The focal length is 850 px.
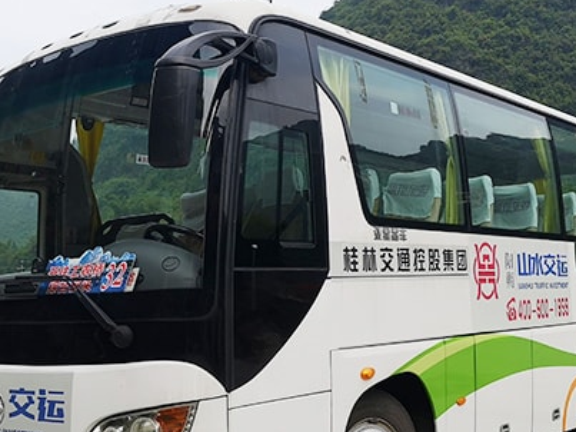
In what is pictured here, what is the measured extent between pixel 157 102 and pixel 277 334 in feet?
4.53

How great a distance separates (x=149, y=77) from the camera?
4.44 meters

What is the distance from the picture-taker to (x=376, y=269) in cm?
509

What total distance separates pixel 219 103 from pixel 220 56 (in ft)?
0.77

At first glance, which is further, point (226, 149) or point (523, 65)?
point (523, 65)

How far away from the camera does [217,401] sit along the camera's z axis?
13.2 ft

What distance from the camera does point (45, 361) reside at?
4.06 m

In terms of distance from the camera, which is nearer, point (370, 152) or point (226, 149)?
point (226, 149)

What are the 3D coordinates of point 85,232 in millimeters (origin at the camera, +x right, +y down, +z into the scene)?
(-1037, 84, 4352)

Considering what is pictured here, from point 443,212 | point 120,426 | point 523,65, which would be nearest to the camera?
point 120,426

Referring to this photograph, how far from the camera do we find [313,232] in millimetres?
4664

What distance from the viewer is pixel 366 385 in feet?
16.2

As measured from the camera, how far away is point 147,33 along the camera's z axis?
4565 mm

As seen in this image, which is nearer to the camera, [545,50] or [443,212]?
[443,212]

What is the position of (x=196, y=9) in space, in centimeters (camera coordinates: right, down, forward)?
(-50, -112, 463)

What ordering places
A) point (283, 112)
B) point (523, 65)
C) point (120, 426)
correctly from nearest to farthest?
point (120, 426), point (283, 112), point (523, 65)

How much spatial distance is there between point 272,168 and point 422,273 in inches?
60.8

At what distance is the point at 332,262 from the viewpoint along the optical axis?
4.75m

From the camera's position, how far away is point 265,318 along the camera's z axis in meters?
4.29

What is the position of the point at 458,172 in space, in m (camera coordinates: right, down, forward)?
(1.21, -0.31, 6.06)

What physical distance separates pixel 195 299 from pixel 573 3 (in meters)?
82.1

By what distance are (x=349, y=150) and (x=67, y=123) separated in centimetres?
161

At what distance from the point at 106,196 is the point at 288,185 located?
0.95m
